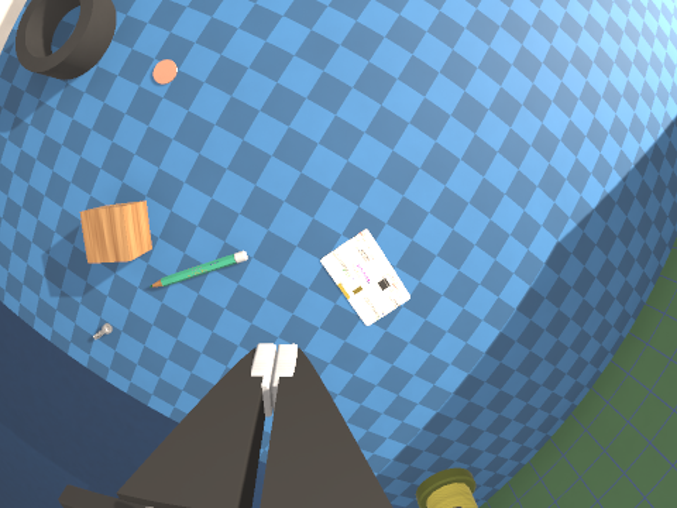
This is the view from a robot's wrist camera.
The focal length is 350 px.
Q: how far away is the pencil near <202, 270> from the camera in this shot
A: About 321 mm
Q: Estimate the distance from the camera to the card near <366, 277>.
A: About 344 mm
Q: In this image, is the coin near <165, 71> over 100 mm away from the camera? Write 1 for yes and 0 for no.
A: 1
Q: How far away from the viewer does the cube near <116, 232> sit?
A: About 266 mm
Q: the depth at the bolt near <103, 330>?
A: About 325 mm
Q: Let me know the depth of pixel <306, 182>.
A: About 319 mm
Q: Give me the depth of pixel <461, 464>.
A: About 426 mm
